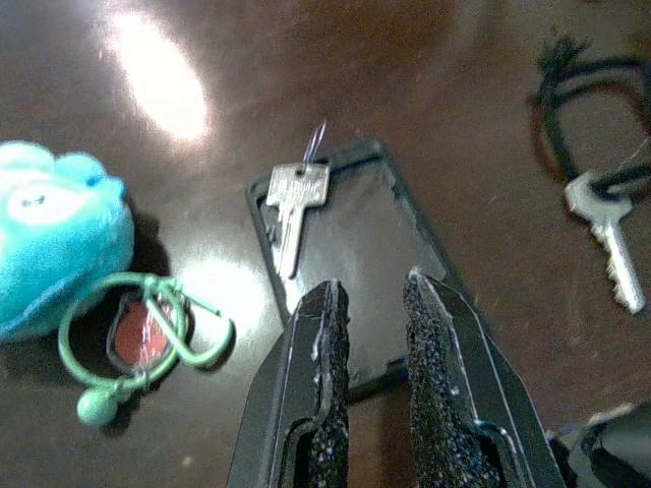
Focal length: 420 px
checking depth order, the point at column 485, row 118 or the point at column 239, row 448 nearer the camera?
Should be the point at column 239, row 448.
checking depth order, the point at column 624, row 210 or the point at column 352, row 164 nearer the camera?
Should be the point at column 624, row 210.
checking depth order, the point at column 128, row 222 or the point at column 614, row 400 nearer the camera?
Should be the point at column 614, row 400.
